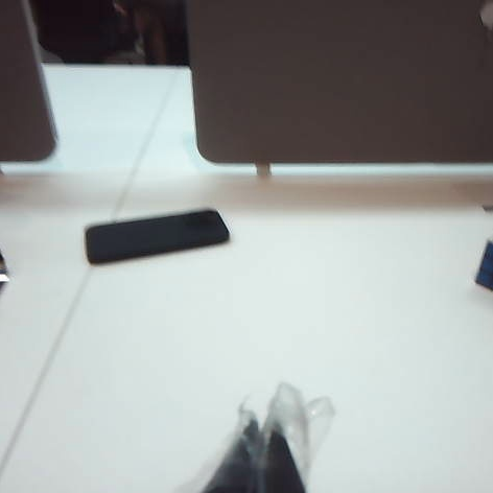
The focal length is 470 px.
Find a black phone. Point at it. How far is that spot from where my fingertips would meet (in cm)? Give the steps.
Where the fingertips would meet: pixel (262, 441), depth ≈ 9.5 cm
Black phone: pixel (117, 240), depth ≈ 56.0 cm
Forward = object depth - fingertip depth = 56.0 - 9.5 = 46.5 cm
Right of the fingertips ≈ -21.6 cm
Down from the fingertips ≈ -5.1 cm
Distance = √(forward² + right² + down²) = √(46.5² + (-21.6)² + (-5.1)²) = 51.5 cm
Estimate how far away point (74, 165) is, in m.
0.76
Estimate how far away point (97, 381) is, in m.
0.40
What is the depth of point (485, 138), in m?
0.77
